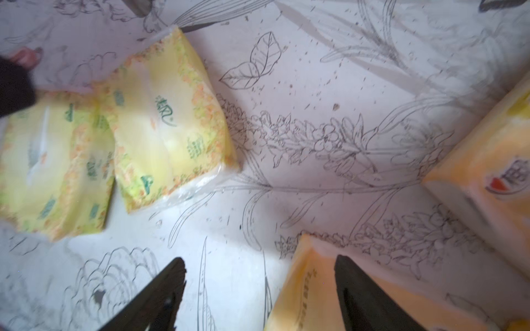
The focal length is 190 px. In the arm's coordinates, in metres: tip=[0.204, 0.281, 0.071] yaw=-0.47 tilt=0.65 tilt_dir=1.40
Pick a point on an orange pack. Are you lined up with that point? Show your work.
Orange pack: at (310, 287)
Going straight down, the gripper lands at: (277, 238)
Offset right in the picture ≈ 0.025 m
Offset up in the picture ≈ -0.015 m
Picture right, in the arm's axes = (cos(yaw), sin(yaw)) = (cos(-0.47), sin(-0.47)) = (0.892, -0.453)
Picture up, in the arm's axes = (-sin(yaw), cos(yaw)) = (0.453, 0.892)
Move = offset right × picture right + offset up × picture up = 0.025 × (0.892, -0.453) + (-0.015) × (0.453, 0.892) = (0.016, -0.025) m
New position = tip + move = (0.204, 0.281) + (0.016, -0.025) = (0.220, 0.256) m
Length of the move = √(0.016² + (-0.025)²) = 0.030 m
Lined up (within 0.02 m)? 0.030 ≥ 0.02, so no
